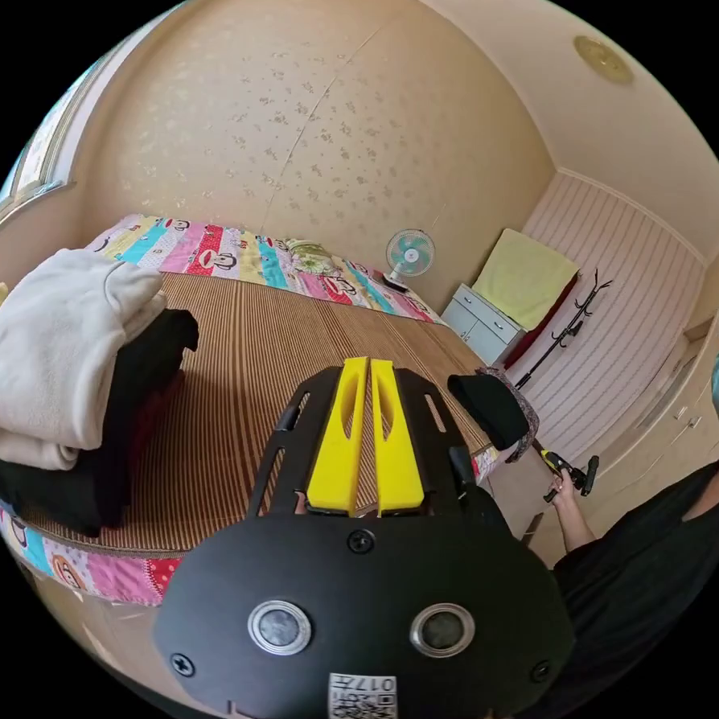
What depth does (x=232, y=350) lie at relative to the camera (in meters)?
0.618

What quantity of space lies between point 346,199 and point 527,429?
2.095 meters

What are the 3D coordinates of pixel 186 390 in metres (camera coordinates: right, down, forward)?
(-0.415, 0.071, 0.453)

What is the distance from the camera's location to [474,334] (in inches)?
101.22

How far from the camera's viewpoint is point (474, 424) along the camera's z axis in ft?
2.839

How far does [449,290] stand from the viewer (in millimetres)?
2814

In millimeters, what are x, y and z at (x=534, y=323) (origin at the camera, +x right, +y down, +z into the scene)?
(2058, -435, 2175)

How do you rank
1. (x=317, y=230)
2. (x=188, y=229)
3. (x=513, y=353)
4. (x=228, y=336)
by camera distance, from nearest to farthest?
1. (x=228, y=336)
2. (x=188, y=229)
3. (x=317, y=230)
4. (x=513, y=353)

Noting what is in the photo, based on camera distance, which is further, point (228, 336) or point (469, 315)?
point (469, 315)

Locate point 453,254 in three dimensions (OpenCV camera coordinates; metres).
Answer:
(1.128, -1.274, 2.430)

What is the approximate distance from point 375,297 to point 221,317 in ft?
3.589

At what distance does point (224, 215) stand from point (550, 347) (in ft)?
11.649

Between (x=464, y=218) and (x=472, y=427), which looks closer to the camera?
(x=472, y=427)

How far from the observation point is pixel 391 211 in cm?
182.2

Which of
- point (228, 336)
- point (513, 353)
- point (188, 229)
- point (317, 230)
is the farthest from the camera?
point (513, 353)

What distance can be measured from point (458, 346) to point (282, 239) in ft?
5.272

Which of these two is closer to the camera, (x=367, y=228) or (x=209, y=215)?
(x=209, y=215)

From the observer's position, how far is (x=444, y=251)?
2354 millimetres

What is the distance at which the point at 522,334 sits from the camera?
89.04 inches

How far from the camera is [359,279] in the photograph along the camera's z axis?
1739 millimetres

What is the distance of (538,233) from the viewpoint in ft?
7.607

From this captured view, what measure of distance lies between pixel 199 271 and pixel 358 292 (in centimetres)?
96.8

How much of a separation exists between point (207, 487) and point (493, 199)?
10.933 ft
